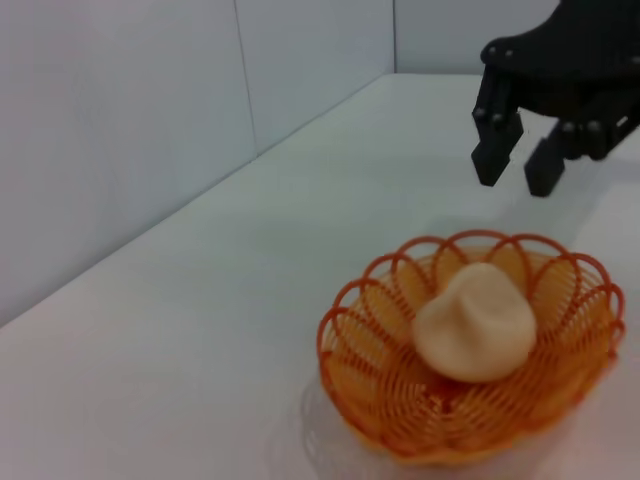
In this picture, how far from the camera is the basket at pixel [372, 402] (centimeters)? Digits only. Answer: 30.4
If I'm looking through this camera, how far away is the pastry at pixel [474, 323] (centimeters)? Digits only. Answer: 30.8
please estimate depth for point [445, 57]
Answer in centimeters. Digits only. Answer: 89.2
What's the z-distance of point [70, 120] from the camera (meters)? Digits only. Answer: 0.432
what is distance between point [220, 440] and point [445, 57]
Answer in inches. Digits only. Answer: 28.7
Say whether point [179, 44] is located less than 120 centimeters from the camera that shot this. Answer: Yes.
